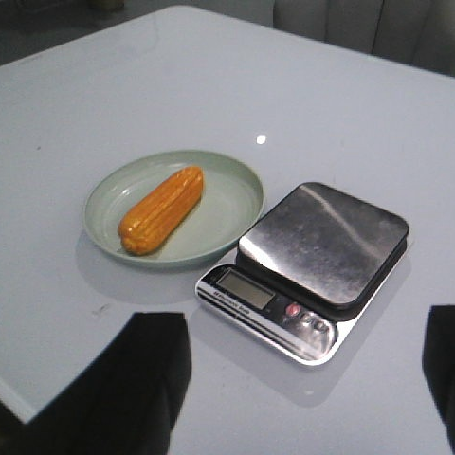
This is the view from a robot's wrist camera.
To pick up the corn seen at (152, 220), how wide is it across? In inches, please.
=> It measures about 1.8 in.
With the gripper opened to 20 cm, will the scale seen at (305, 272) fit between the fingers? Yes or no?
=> Yes.
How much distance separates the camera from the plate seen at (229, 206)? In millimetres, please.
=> Estimated at 549 mm.
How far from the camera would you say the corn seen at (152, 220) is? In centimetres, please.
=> About 47.3 cm.
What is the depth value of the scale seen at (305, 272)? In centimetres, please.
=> 42.9 cm from the camera.
